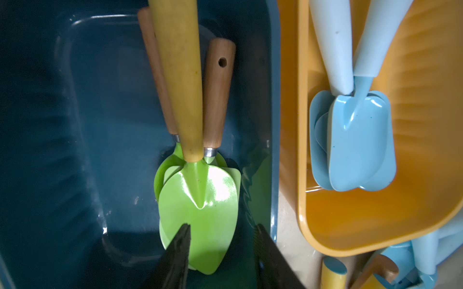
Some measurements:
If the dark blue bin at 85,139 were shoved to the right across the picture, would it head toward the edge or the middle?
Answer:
The middle
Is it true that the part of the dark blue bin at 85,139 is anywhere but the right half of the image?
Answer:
Yes
